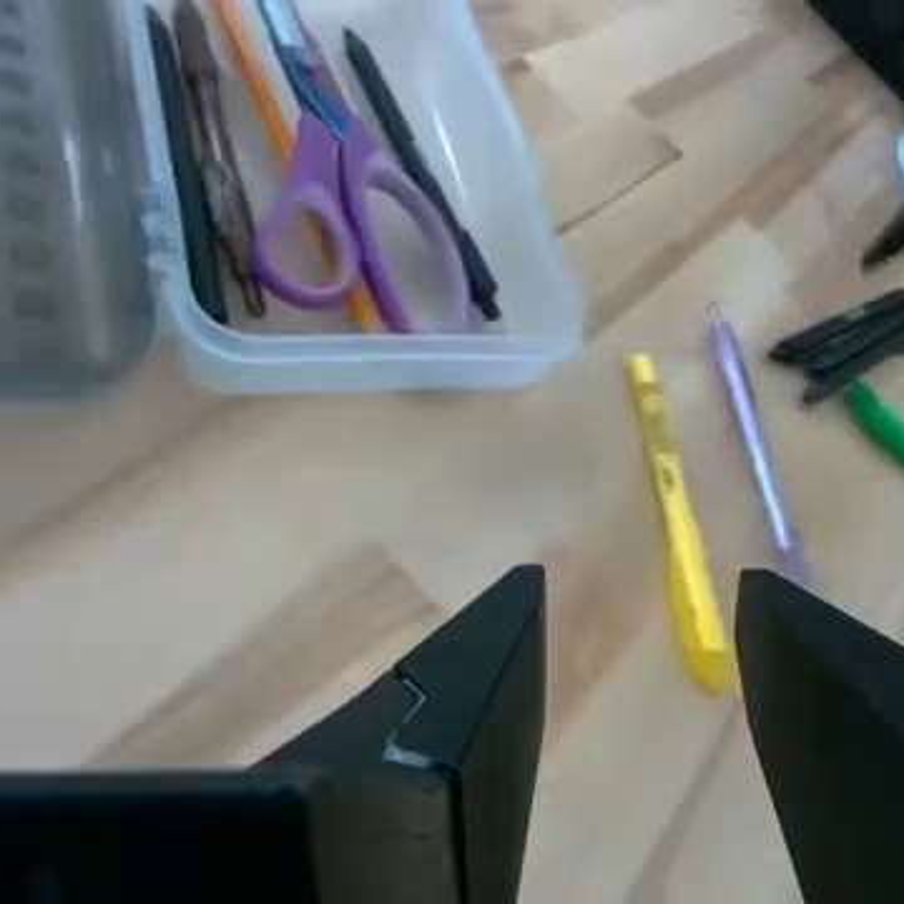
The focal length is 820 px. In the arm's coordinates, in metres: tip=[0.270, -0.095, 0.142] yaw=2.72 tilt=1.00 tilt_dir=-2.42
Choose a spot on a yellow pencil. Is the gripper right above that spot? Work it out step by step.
Yellow pencil: at (694, 603)
Where the gripper would land: (313, 764)
Error right in the image ~ 0.122 m
Error up in the image ~ 0.065 m
Image right, in the arm's axes = (cos(yaw), sin(yaw)) = (cos(2.72), sin(2.72)) = (-0.912, 0.409)
Image up, in the arm's axes = (-sin(yaw), cos(yaw)) = (-0.409, -0.912)
Move = error right * image right + error up * image up = 0.122 * (-0.912, 0.409) + 0.065 * (-0.409, -0.912) = (-0.138, -0.009) m
Target = tip + move = (0.270, -0.095) + (-0.138, -0.009) = (0.132, -0.104) m
Length of the move = sqrt((-0.138)**2 + (-0.009)**2) = 0.138 m
Lined up (within 0.02 m)? 0.138 >= 0.02, so no
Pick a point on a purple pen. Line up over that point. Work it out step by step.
Purple pen: at (721, 335)
Where the gripper would land: (313, 764)
Error right in the image ~ 0.153 m
Error up in the image ~ 0.200 m
Image right, in the arm's axes = (cos(yaw), sin(yaw)) = (cos(2.72), sin(2.72)) = (-0.912, 0.409)
Image up, in the arm's axes = (-sin(yaw), cos(yaw)) = (-0.409, -0.912)
Move = error right * image right + error up * image up = 0.153 * (-0.912, 0.409) + 0.200 * (-0.409, -0.912) = (-0.221, -0.120) m
Target = tip + move = (0.270, -0.095) + (-0.221, -0.120) = (0.049, -0.215) m
Length of the move = sqrt((-0.221)**2 + (-0.120)**2) = 0.251 m
Lined up before the move (within 0.02 m)? 0.251 >= 0.02, so no
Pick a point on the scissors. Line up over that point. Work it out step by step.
Scissors: at (342, 166)
Where the gripper would land: (313, 764)
Error right in the image ~ -0.026 m (as if seen from straight overhead; perspective puts the point's pixel right of the landing spot)
Error up in the image ~ 0.198 m
Image right, in the arm's axes = (cos(yaw), sin(yaw)) = (cos(2.72), sin(2.72)) = (-0.912, 0.409)
Image up, in the arm's axes = (-sin(yaw), cos(yaw)) = (-0.409, -0.912)
Move = error right * image right + error up * image up = -0.026 * (-0.912, 0.409) + 0.198 * (-0.409, -0.912) = (-0.057, -0.191) m
Target = tip + move = (0.270, -0.095) + (-0.057, -0.191) = (0.213, -0.286) m
Length of the move = sqrt((-0.057)**2 + (-0.191)**2) = 0.199 m
Lined up before the move (within 0.02 m)? 0.199 >= 0.02, so no
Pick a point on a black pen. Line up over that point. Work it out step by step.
Black pen: at (480, 279)
Where the gripper would land: (313, 764)
Error right in the image ~ 0.033 m
Error up in the image ~ 0.177 m
Image right, in the arm's axes = (cos(yaw), sin(yaw)) = (cos(2.72), sin(2.72)) = (-0.912, 0.409)
Image up, in the arm's axes = (-sin(yaw), cos(yaw)) = (-0.409, -0.912)
Move = error right * image right + error up * image up = 0.033 * (-0.912, 0.409) + 0.177 * (-0.409, -0.912) = (-0.102, -0.148) m
Target = tip + move = (0.270, -0.095) + (-0.102, -0.148) = (0.168, -0.243) m
Length of the move = sqrt((-0.102)**2 + (-0.148)**2) = 0.180 m
Lined up before the move (within 0.02 m)? 0.180 >= 0.02, so no
